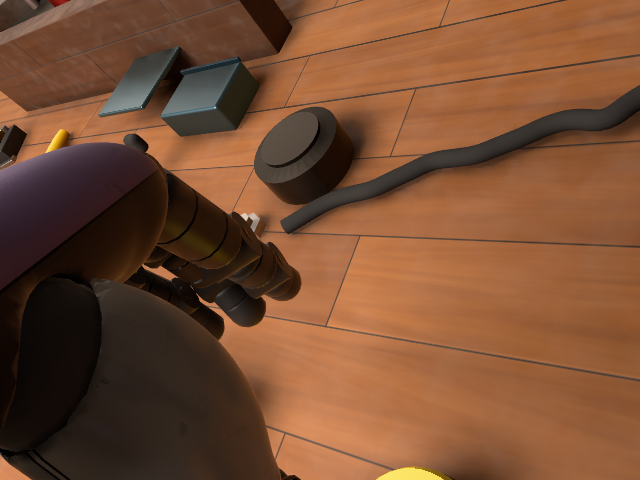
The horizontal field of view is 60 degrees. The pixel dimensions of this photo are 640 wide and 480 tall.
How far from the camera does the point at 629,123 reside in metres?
0.459

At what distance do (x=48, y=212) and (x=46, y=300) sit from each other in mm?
26

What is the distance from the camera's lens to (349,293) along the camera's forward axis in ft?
1.699

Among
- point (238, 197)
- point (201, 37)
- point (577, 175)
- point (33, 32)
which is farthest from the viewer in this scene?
point (33, 32)

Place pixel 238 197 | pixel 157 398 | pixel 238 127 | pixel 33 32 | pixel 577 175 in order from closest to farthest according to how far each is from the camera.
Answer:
pixel 157 398 < pixel 577 175 < pixel 238 197 < pixel 238 127 < pixel 33 32

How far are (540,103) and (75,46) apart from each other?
0.874 meters

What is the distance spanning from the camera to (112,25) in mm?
934

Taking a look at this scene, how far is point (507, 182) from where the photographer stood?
1.613 ft

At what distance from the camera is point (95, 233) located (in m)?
0.146

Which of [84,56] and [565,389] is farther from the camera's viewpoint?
[84,56]

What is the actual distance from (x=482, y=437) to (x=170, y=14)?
764 mm

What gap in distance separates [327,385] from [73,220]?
1.203 feet

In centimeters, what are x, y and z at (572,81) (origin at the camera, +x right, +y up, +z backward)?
(23.7, 14.9, -51.5)

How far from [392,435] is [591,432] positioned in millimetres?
139

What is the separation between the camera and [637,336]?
36.8 cm

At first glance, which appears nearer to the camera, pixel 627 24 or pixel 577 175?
pixel 577 175

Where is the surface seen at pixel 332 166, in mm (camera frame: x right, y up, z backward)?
(13, 79, -590)

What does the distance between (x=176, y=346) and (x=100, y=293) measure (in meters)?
0.022

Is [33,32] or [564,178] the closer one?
[564,178]

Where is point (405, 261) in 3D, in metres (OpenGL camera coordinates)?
(0.078, -0.020, -0.504)

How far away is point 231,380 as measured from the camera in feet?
0.461

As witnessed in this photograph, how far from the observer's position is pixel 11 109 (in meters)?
1.454

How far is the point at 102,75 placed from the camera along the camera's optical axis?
1.088 metres
